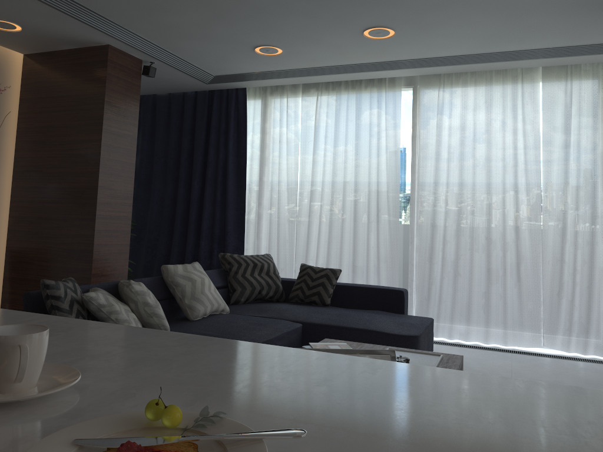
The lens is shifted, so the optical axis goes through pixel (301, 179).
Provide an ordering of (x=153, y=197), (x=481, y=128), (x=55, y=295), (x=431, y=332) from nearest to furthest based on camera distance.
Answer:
(x=55, y=295) < (x=431, y=332) < (x=481, y=128) < (x=153, y=197)

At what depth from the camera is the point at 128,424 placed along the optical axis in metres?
0.60

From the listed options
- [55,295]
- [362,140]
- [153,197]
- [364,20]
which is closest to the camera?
[55,295]

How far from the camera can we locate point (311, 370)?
90cm

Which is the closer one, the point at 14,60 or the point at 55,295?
the point at 55,295

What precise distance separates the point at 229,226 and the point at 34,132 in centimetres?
217

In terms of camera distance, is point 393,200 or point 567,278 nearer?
point 567,278

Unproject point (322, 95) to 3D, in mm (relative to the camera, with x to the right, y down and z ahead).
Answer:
(233, -917, 5640)

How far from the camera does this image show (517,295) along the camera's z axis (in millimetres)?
4666

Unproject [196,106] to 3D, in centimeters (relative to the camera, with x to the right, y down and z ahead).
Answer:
(-123, -86, 612)

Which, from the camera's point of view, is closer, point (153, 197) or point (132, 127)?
point (132, 127)

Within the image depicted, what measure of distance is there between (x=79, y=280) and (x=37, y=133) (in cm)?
144

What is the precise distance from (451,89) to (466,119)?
34 centimetres

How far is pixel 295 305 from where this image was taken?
4433 millimetres

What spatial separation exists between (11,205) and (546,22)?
482 cm

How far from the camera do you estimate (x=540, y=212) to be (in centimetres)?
468

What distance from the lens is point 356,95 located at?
215 inches

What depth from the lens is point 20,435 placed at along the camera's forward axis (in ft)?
1.94

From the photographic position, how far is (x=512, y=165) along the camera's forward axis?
4806 mm

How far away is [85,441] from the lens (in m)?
0.54

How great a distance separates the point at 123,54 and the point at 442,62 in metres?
2.92

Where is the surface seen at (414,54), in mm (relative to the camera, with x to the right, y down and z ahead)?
(993, -1097, 4555)

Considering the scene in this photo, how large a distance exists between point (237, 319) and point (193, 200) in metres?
2.49
